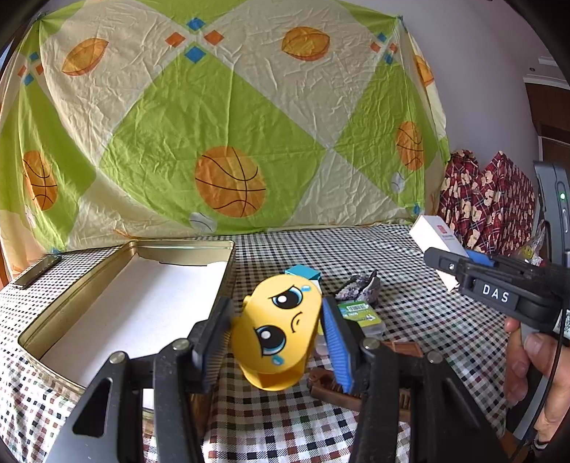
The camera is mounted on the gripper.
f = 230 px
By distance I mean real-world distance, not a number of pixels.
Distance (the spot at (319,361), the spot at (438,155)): 86.0 cm.
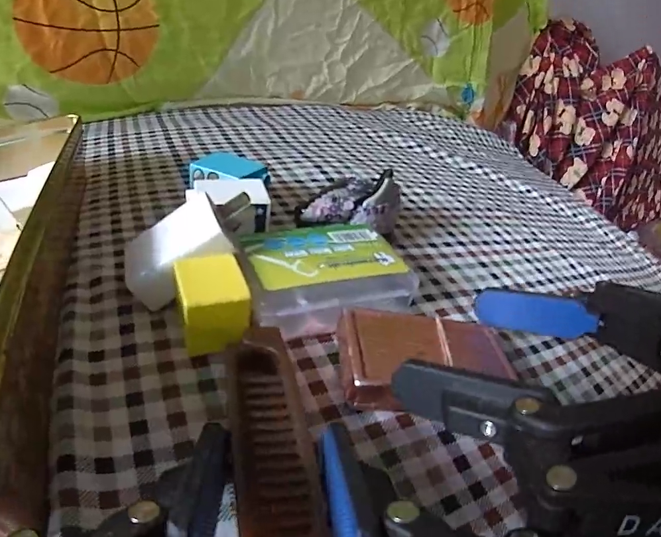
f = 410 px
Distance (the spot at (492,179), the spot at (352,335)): 35.7 cm.
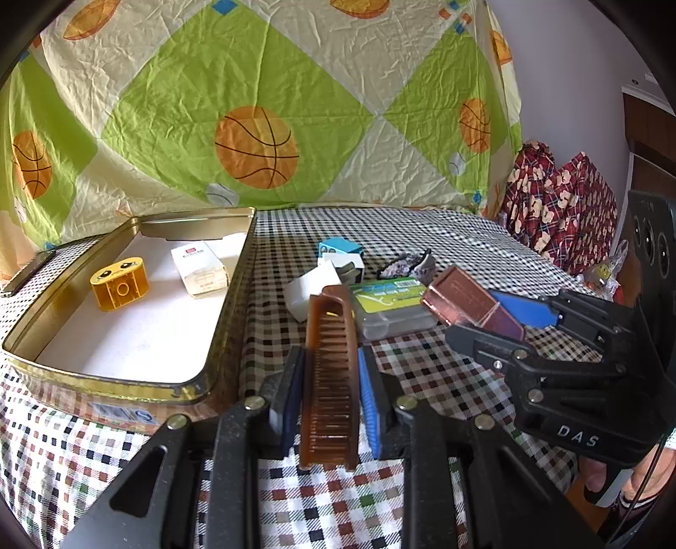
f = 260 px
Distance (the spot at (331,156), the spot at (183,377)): 45.2 cm.
